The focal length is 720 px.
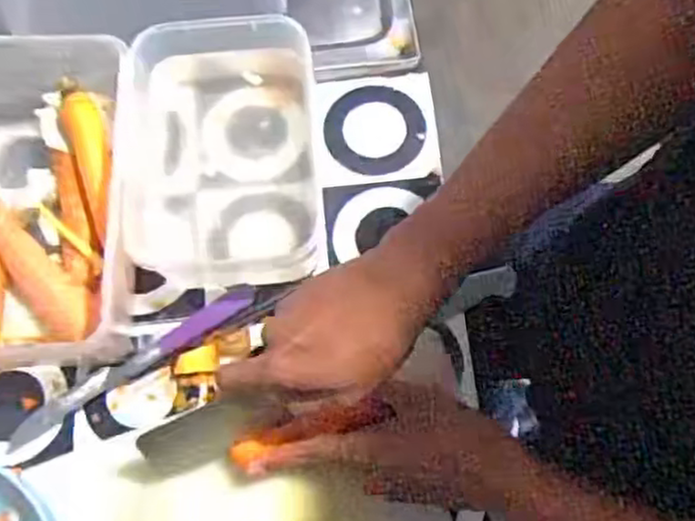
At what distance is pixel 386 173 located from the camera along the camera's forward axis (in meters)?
0.59

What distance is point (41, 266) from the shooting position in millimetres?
537

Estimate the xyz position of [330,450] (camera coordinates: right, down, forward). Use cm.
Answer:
(-1.1, 12.5, 47.5)

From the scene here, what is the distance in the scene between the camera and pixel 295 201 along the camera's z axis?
0.58 meters

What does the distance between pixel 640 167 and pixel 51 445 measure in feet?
1.45

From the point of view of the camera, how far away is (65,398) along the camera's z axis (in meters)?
0.53

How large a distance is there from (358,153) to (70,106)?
23.0 cm

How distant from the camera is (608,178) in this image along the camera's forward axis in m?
0.36

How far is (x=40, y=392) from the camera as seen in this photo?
1.750 feet

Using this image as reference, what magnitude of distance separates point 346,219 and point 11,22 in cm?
39.2

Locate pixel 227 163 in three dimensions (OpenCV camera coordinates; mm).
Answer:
(-97, -79, 579)

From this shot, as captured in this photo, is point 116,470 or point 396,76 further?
point 396,76

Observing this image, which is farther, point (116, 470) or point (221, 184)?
point (221, 184)

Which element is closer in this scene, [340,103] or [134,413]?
[134,413]

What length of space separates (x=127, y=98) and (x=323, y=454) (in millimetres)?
309

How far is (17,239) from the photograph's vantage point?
1.764 feet

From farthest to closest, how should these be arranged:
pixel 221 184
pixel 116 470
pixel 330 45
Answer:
pixel 330 45 > pixel 221 184 > pixel 116 470

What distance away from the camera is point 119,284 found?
0.54m

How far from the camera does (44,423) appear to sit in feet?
1.75

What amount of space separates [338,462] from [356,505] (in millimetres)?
49

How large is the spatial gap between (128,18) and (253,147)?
235 millimetres

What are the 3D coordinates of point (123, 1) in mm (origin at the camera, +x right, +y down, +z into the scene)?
(-214, -247, 679)

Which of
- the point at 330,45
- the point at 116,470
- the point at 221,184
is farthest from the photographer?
the point at 330,45
